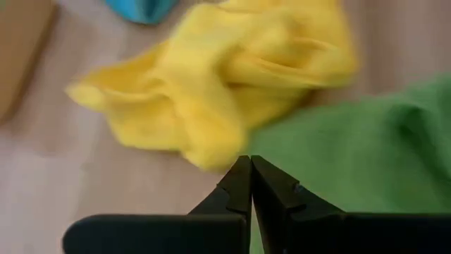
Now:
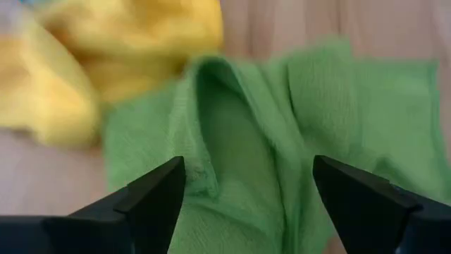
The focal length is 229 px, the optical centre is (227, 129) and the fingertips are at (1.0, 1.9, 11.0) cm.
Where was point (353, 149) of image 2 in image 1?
out of view
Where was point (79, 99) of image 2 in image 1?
[229, 126]
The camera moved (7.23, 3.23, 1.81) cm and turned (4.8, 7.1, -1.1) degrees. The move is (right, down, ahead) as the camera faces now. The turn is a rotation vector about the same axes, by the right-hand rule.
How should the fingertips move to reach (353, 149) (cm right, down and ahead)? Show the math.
In image 1: out of view, so can't triangulate
Estimated depth ~ 13.1 cm
Right of the camera = (x - centre x) * depth / focal length = (353 - 227) * 13.1 / 229 = 7.2 cm
Down from the camera = (y - centre y) * depth / focal length = (149 - 129) * 13.1 / 229 = 1.1 cm
From the fingertips = (right, down, depth) - fingertips = (7.2, 1.1, 13.1) - (1.0, 1.9, 11.0) = (6.2, -0.8, 2.1) cm
If I closed now, would that point be between the fingertips? no
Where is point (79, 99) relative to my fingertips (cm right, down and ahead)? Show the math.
In image 1: (229, 126)
Lens distortion: small
With the camera's turn undone = (229, 126) rotated by (-4.8, -7.1, 1.1) degrees = (200, 145)
Shift in x = 200 - 79 = 121 px
Pixels from centre = 200 - 227 = -27 px
Depth = (focal length * move right - pixels from centre * move ahead) / shift = (229 * 7.23 - (-27) * 1.81) / 121 = (1655.67 - (-48.87)) / 121 = 1704.54 / 121 = 14.1 cm
Right of the camera = (x - centre x) * depth / focal length = (79 - 227) * 14.1 / 229 = -9.1 cm
Down from the camera = (y - centre y) * depth / focal length = (99 - 129) * 14.1 / 229 = -1.8 cm
From the fingertips = (right, down, depth) - fingertips = (-9.1, -1.8, 14.1) - (1.0, 1.9, 11.0) = (-10.1, -3.7, 3.1) cm
If I closed now, would that point be between the fingertips? no
